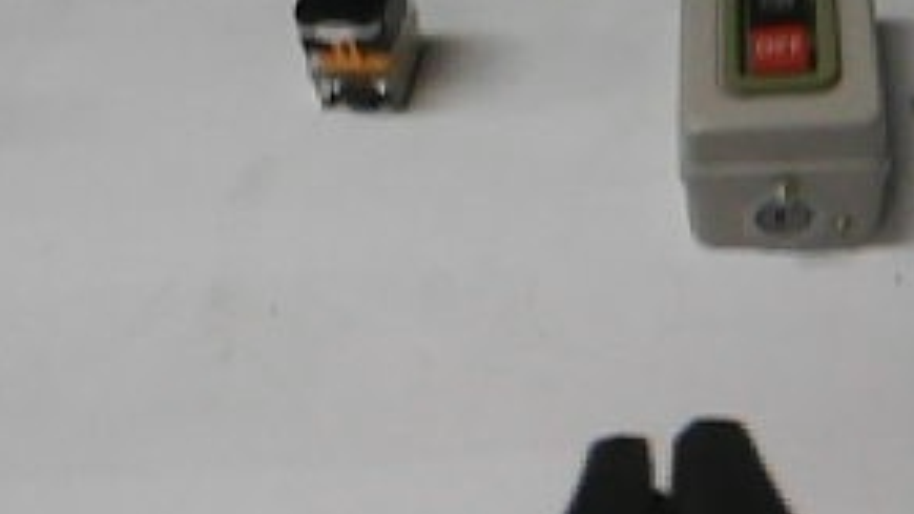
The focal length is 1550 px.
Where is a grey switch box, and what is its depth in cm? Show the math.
Pixel: (780, 67)
Endpoints: (682, 77), (880, 77)
Apparent size = 880 - 682 = 198 px
True size ≈ 5.6 cm
Distance from the camera = focal length × true size / apparent size = 1550 × 5.6 / 198 = 43.8 cm
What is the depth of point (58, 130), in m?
0.52
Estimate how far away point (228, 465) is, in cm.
41.3
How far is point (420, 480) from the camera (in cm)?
40.6
